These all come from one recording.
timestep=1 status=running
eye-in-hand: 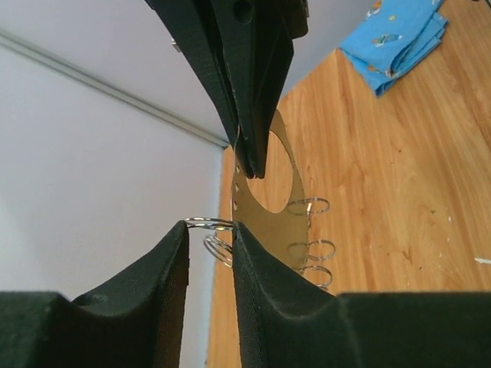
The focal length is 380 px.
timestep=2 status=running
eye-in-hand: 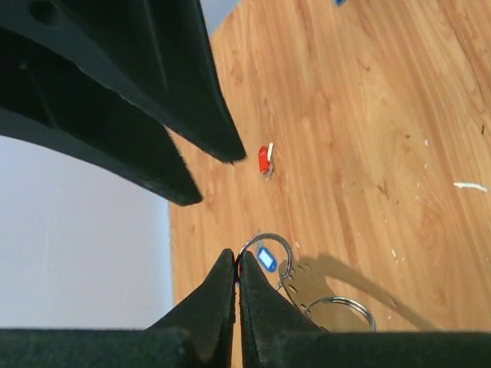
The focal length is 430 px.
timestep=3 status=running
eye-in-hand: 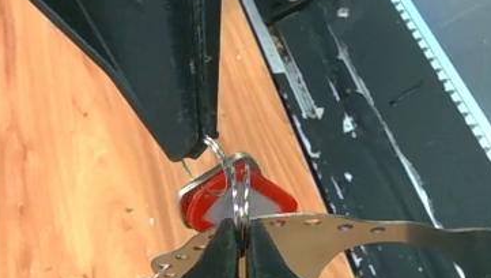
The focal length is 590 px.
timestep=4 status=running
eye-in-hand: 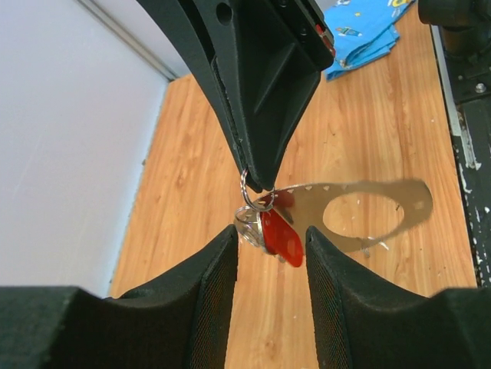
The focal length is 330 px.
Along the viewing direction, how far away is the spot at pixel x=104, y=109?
0.860 metres.
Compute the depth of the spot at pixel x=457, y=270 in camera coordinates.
Estimated at 0.377 metres.
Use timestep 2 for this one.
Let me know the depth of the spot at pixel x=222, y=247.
Estimated at 0.738 metres.
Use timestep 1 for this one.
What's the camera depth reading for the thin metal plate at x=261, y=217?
Maybe 0.192 metres.
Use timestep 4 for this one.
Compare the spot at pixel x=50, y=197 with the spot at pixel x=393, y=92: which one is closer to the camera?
The spot at pixel x=393, y=92 is closest.
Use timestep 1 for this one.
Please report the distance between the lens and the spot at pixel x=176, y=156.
1.067 metres.
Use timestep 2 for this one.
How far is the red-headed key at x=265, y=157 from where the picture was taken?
It's roughly 0.696 metres from the lens.
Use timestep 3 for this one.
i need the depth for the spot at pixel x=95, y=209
I'd say 0.513 metres.
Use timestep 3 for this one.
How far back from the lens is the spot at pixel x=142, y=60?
About 0.138 metres from the camera.
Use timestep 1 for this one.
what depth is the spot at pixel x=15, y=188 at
The depth is 0.764 metres.
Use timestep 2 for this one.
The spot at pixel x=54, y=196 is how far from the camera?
Somewhere near 0.818 metres.
